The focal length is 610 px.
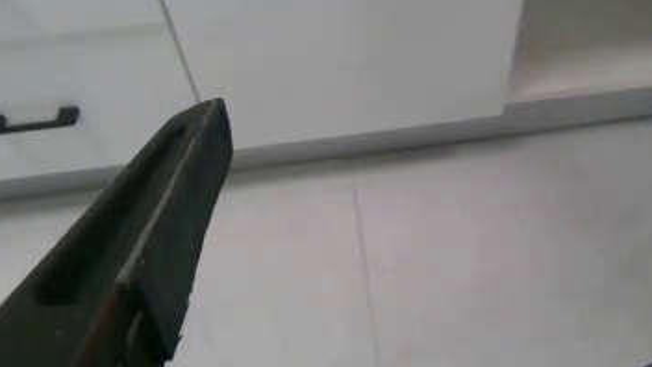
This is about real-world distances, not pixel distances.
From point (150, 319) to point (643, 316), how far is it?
2.637 feet

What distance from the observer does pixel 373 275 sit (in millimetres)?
824

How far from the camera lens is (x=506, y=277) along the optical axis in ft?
2.633

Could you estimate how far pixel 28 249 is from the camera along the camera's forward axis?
0.899 meters

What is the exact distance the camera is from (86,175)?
917 mm

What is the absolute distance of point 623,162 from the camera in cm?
89.6

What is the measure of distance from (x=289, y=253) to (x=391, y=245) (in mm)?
139

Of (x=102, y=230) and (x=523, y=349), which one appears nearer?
(x=102, y=230)

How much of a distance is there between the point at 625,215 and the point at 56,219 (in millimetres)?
813

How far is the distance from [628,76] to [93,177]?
2.563 ft

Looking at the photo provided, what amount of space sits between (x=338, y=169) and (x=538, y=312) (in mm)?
355

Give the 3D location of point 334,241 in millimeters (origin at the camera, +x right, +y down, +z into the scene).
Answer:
(14, 81, 859)

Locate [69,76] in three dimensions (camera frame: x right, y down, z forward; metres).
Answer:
(-0.279, -0.118, 0.708)

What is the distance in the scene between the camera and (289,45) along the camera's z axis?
698 millimetres

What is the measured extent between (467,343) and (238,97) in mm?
412

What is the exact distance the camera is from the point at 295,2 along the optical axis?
0.651m

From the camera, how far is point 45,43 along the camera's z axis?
66.8 cm

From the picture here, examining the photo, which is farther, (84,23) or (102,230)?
(84,23)

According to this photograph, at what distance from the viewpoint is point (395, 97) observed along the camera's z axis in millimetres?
786

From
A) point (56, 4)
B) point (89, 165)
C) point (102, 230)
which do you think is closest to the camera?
point (102, 230)

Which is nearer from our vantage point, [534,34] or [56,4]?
[56,4]

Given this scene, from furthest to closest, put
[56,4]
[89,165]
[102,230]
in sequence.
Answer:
[89,165] > [56,4] > [102,230]

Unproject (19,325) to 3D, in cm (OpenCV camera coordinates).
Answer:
(-3.8, 1.7, 8.2)
